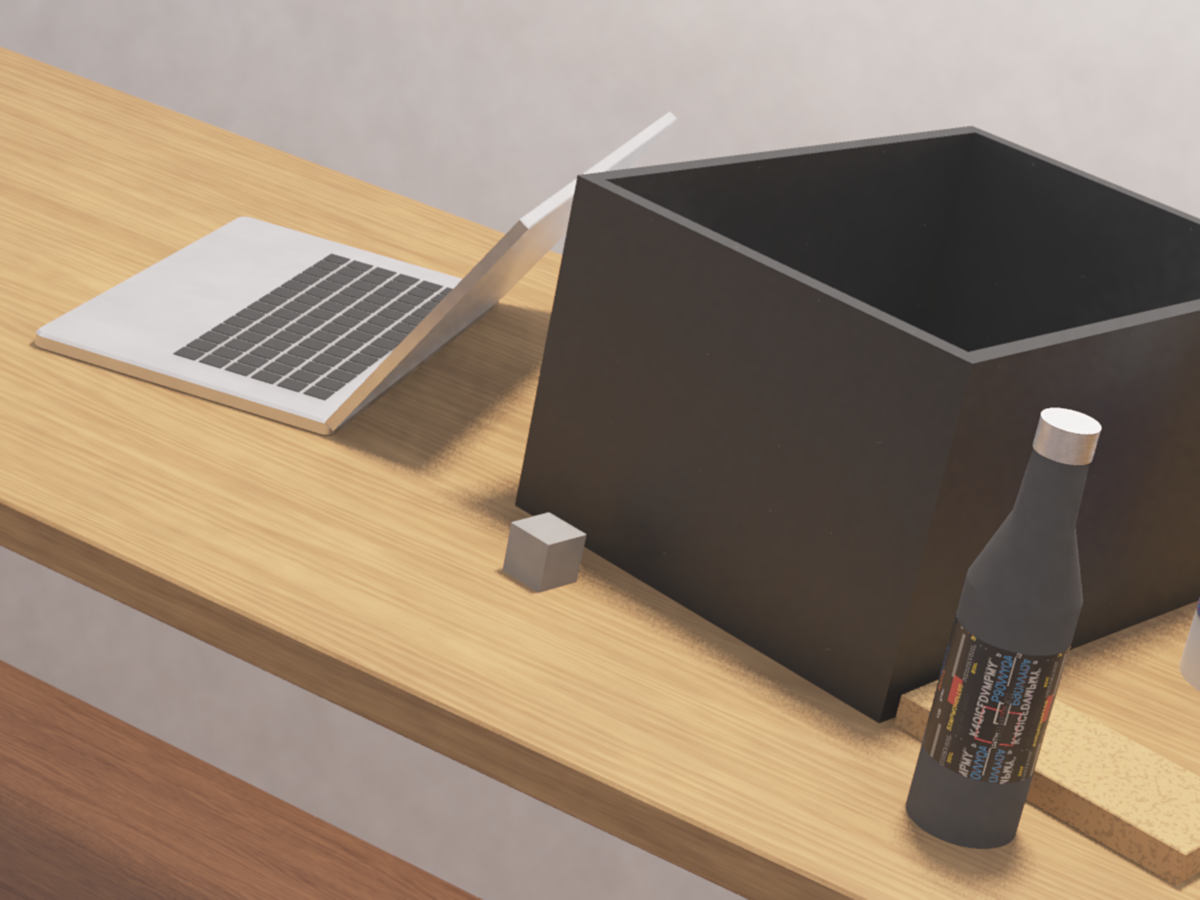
### what is distance between the laptop located at column 301, row 313 and the cube located at column 544, row 552
Report lengths in metres.
0.40

### Distance of the cube located at column 544, row 552 from the lens, in metres?
1.51

### Let me know the depth of the laptop located at column 301, row 313. Report lengths in metres.
1.83

### Quick one: the surface at column 457, row 704 nearer the lens than the surface at column 1184, row 585? Return a boolean.
true

### What's the range from the camera to the bottle located at column 1007, row 651, in metres?
1.30

### How much distance separates the camera from the surface at column 994, row 362, in metres?
1.38

### How far is the bottle located at column 1007, row 651 away from the surface at column 714, row 434, in metres?
0.27

### How far away from the viewer does the surface at column 714, row 434 sit, in metres?
1.50

